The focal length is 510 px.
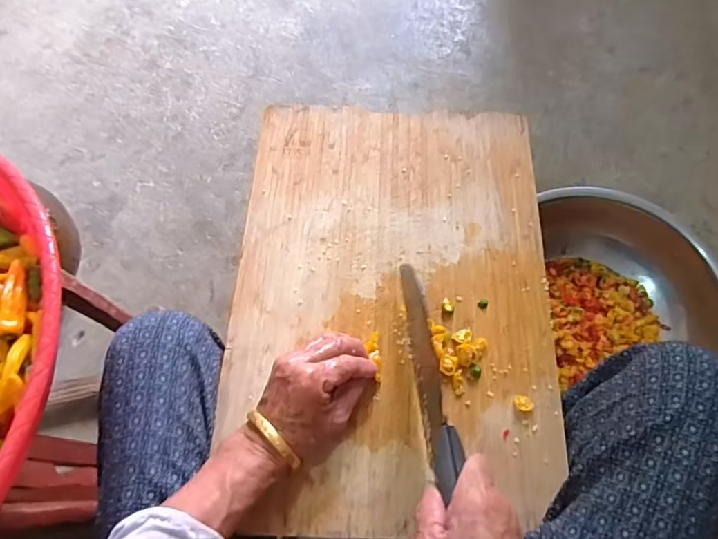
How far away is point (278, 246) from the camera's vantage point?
1.751ft

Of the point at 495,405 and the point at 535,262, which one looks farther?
the point at 535,262

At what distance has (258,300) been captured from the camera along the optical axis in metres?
0.509

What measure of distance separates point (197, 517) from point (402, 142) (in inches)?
16.46

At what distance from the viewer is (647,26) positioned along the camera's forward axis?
40.85 inches

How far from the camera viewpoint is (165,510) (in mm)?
362

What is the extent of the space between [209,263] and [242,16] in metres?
0.582

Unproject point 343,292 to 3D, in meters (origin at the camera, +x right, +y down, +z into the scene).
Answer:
(-0.015, 0.023, 0.511)

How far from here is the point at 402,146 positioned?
579mm

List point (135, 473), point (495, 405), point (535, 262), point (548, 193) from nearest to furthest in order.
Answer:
point (135, 473) → point (495, 405) → point (535, 262) → point (548, 193)

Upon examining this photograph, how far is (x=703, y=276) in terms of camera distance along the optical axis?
70.2 cm

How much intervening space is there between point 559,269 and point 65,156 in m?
0.918

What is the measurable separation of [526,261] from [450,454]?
23.1 centimetres

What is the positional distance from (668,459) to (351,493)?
24.7cm

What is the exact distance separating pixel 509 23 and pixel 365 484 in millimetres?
998

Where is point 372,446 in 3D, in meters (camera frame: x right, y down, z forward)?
(0.013, 0.155, 0.452)

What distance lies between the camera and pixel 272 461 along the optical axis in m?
0.400

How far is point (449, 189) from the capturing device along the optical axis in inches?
21.84

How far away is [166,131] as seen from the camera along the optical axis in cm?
99.2

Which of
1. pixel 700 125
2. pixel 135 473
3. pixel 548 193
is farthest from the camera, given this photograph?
pixel 700 125

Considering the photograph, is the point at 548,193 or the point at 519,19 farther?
the point at 519,19

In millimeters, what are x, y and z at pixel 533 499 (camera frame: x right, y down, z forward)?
(148, 194, 430)

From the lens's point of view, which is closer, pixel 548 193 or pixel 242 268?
pixel 242 268
